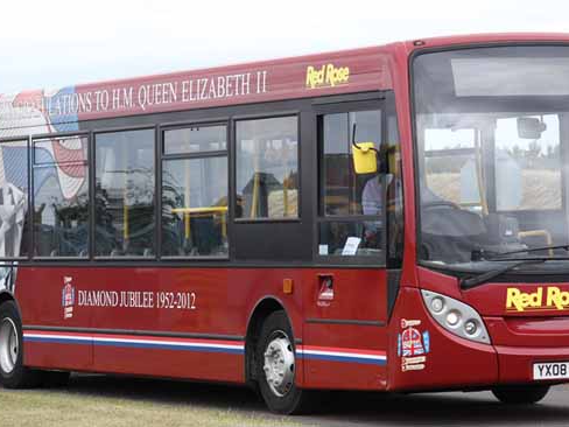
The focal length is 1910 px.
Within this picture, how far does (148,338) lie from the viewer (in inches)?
727

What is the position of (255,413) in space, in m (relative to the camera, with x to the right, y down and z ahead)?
(-0.25, 1.74, 16.68)

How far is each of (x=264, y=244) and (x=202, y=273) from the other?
113 cm

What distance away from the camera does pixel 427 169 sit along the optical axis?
48.4 ft

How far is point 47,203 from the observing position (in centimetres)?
2030

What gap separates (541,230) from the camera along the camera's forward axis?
588 inches

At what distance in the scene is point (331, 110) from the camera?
15824 mm

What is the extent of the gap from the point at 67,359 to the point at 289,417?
4377 mm

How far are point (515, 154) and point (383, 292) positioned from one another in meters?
1.50

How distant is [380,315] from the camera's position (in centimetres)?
1505

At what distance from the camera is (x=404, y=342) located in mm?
14722

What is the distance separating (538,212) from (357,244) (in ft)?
4.89

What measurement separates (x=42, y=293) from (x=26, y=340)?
0.63 metres

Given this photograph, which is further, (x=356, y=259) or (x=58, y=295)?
(x=58, y=295)

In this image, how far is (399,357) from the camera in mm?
14746

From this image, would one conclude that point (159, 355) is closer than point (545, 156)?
No

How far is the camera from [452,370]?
14.6m

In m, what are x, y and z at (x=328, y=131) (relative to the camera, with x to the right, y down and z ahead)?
(0.36, -0.68, 15.92)

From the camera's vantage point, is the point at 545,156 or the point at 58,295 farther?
the point at 58,295

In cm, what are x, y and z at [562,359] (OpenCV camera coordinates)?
(216, 114, 1484)

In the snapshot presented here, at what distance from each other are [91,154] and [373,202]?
16.7 ft
